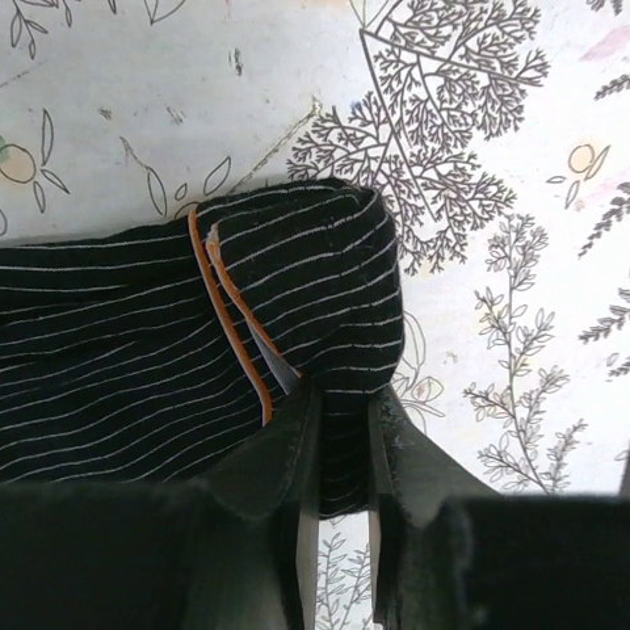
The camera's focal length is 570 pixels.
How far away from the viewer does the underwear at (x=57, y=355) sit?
146 mm
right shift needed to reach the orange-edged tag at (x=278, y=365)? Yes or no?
no
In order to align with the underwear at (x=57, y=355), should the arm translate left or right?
left
